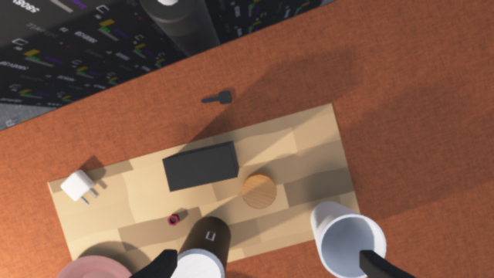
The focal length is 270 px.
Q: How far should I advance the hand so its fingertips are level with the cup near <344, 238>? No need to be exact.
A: Around 279 millimetres to go.
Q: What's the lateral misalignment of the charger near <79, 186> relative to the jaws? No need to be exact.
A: 273 millimetres left, approximately.
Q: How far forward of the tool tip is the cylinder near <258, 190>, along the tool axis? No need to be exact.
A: Something like 276 millimetres.
